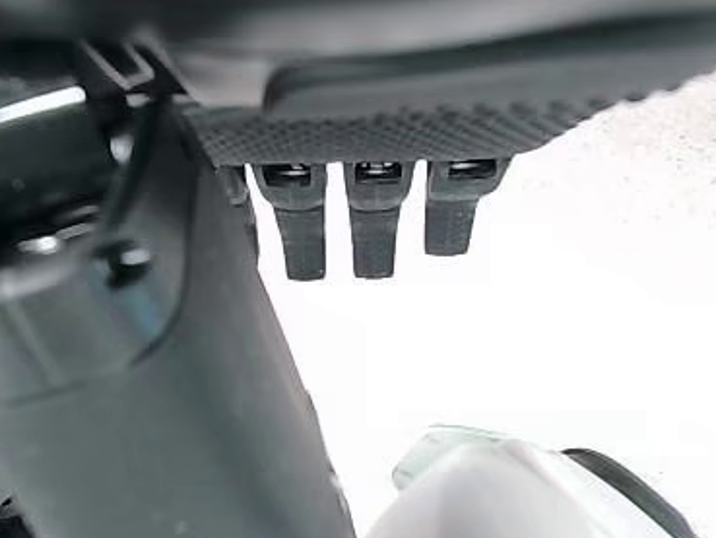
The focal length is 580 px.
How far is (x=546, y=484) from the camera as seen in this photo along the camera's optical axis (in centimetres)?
16.3

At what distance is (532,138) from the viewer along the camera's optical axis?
85mm

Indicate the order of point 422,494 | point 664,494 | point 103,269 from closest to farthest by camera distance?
1. point 103,269
2. point 422,494
3. point 664,494

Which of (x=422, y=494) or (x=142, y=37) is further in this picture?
(x=422, y=494)

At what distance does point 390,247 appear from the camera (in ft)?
0.52

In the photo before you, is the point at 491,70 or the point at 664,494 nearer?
the point at 491,70

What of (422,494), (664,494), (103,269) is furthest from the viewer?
(664,494)

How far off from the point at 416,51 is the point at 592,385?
435mm

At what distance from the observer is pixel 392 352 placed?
1.680ft

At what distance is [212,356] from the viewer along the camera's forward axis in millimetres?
59

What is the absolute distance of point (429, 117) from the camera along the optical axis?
0.255ft

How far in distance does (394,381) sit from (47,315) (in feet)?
1.55

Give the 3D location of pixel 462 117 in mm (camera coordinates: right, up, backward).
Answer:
(13, 19, -77)

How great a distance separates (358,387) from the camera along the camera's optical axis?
1.702 ft

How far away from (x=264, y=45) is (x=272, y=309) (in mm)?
32

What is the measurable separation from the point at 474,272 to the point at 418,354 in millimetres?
82

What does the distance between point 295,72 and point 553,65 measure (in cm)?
2.5

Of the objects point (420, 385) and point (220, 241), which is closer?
point (220, 241)

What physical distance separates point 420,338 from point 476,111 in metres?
0.44

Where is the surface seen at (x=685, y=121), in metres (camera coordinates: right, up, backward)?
(0.230, 0.102, -0.453)

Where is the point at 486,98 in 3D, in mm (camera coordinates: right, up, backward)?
(13, 18, -67)

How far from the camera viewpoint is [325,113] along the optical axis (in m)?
0.07

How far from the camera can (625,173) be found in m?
0.46
